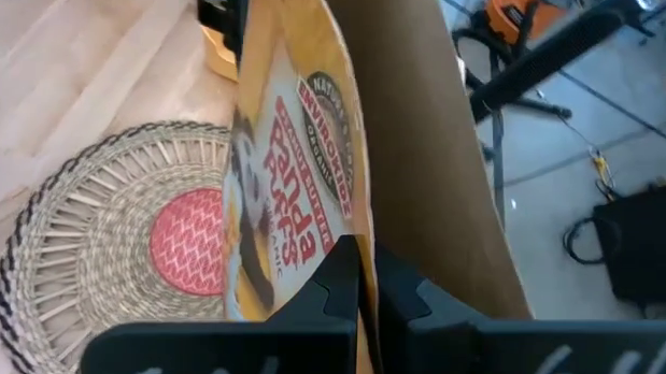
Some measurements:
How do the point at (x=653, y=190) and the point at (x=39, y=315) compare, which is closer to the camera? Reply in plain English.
The closer one is the point at (x=39, y=315).
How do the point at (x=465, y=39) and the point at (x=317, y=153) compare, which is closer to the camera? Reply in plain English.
The closer one is the point at (x=317, y=153).
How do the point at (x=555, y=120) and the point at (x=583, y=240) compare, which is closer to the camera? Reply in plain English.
The closer one is the point at (x=583, y=240).
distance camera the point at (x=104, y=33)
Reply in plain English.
The point at (x=104, y=33) sits about 1.6 feet away.
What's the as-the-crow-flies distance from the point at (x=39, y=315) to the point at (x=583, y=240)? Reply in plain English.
About 8.3 feet, straight-line.
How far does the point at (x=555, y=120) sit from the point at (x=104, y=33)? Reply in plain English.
I get 9.3 feet.
